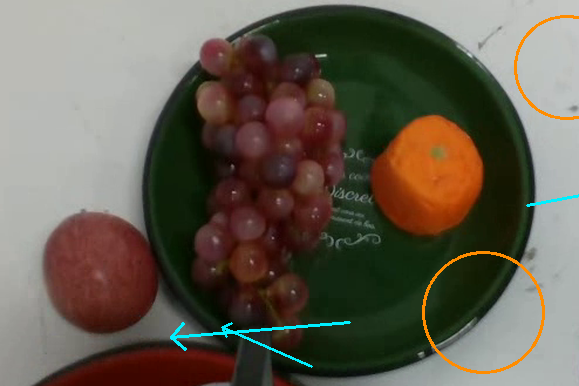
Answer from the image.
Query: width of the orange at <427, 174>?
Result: 6.0 cm
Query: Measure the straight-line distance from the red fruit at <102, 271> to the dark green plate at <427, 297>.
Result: 18.1 cm
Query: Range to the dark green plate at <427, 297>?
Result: 41.2 cm
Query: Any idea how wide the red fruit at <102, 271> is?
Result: 5.8 cm
